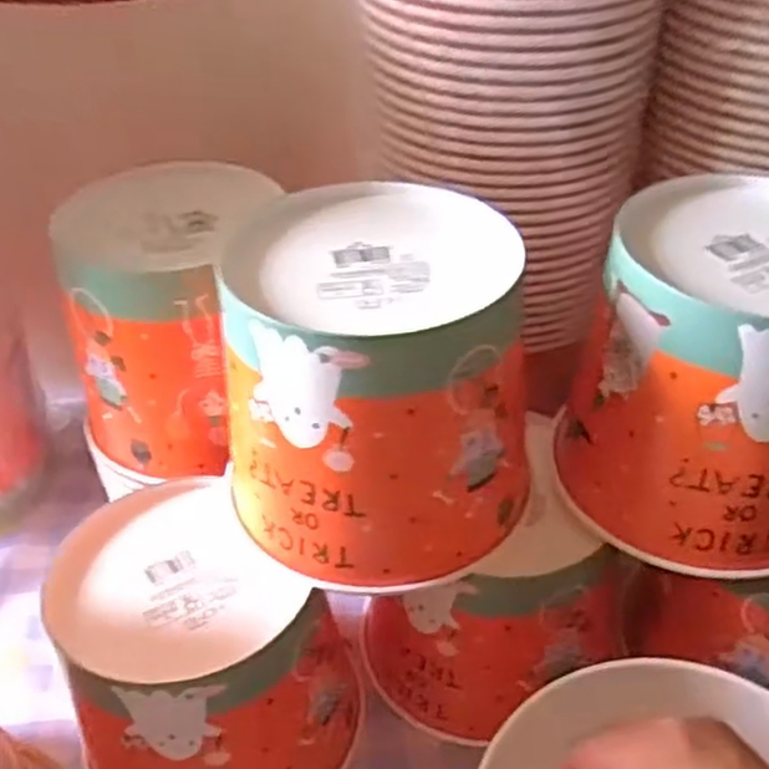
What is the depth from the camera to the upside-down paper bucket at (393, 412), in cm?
39.8
